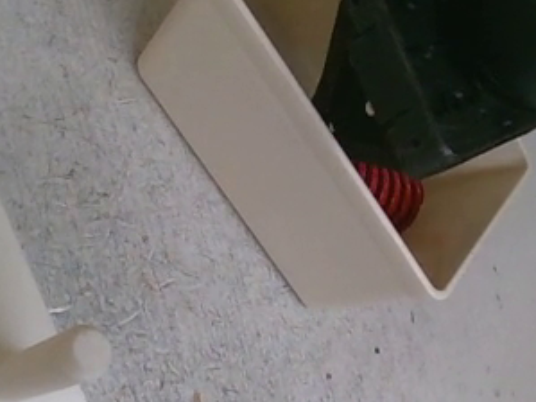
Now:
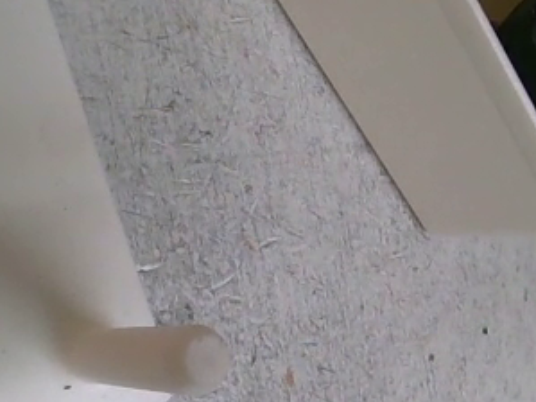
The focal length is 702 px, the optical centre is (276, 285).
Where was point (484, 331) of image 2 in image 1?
[377, 350]
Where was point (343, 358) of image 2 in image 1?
[245, 379]
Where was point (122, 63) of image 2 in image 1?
[26, 142]
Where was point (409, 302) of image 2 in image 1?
[302, 328]
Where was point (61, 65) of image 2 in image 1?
out of view
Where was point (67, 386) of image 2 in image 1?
out of view
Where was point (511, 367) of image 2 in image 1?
[406, 381]
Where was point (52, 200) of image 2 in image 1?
out of view
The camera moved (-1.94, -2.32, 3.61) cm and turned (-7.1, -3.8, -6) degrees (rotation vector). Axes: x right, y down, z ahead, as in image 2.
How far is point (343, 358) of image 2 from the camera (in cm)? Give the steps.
In image 1: (245, 379)
Lens distortion: small
With the camera's turn undone = (245, 379) rotated by (7.1, 3.8, 6) degrees = (287, 290)
Disparity in y = 290 - 358 = -68 px
Pixels from centre = 290 - 285 = 5 px
Depth = (focal length * move down - pixels from centre * move ahead) / disparity = (702 * (-2.32) - 5 * 3.61) / (-68) = (-1628.64 - 18.05) / (-68) = -1646.69 / (-68) = 24.2 cm
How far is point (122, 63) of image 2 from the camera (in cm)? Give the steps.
In image 1: (26, 142)
Lens distortion: small
With the camera's turn undone = (26, 142) rotated by (7.1, 3.8, 6) degrees = (90, 29)
Disparity in y = 29 - 63 = -34 px
Pixels from centre = 29 - 285 = -256 px
Depth = (focal length * move down - pixels from centre * move ahead) / disparity = (702 * (-2.32) - (-256) * 3.61) / (-34) = (-1628.64 - (-924.16)) / (-34) = -704.48 / (-34) = 20.7 cm
